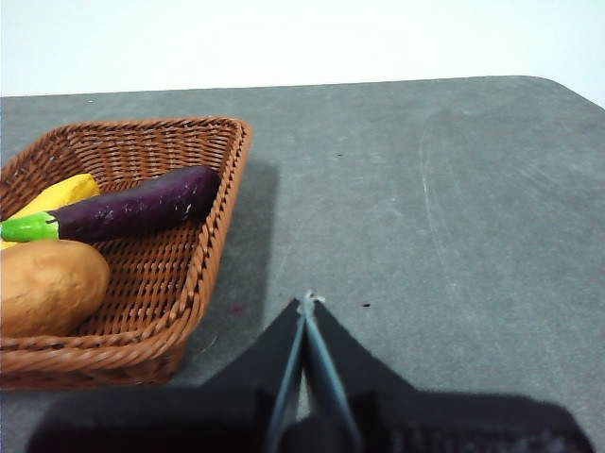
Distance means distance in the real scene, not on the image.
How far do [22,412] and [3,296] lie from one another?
0.216ft

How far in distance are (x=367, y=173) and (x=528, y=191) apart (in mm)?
156

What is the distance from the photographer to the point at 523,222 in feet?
1.204

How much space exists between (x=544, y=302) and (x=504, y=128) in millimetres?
317

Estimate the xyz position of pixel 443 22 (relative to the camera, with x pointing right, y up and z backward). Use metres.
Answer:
(0.210, 0.320, -0.674)

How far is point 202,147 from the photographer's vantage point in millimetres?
416

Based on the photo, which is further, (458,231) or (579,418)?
(458,231)

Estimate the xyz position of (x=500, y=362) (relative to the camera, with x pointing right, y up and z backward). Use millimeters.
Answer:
(111, -80, -250)

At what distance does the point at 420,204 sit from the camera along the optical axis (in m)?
0.396

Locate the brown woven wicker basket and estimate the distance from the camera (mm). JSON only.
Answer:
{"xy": [132, 245], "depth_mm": 334}

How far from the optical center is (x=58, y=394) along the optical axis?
23.8 cm

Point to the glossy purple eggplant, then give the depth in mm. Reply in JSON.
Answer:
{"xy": [132, 210], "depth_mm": 300}

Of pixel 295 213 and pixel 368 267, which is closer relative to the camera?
pixel 368 267

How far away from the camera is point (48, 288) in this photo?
0.229m

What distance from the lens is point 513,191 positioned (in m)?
0.410

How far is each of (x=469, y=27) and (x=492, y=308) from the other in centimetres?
55.6

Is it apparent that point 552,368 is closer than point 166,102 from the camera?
Yes

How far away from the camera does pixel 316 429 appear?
3.08 inches

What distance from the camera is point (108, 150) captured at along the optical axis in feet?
1.360
